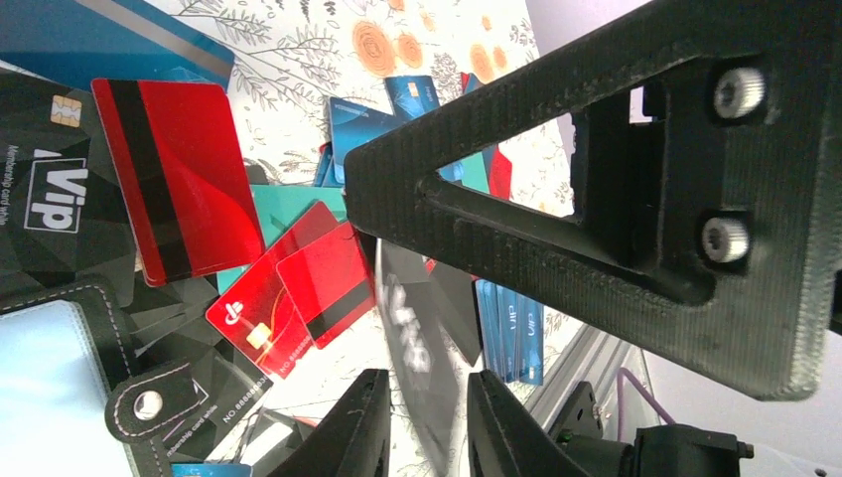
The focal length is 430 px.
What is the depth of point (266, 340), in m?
0.21
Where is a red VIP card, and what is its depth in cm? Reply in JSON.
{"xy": [168, 121], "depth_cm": 19.0}
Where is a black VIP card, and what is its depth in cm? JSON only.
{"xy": [66, 231], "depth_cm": 15.9}
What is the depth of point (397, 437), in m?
0.27
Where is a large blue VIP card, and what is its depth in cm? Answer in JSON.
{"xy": [77, 40], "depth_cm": 17.2}
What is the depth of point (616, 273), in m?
0.07
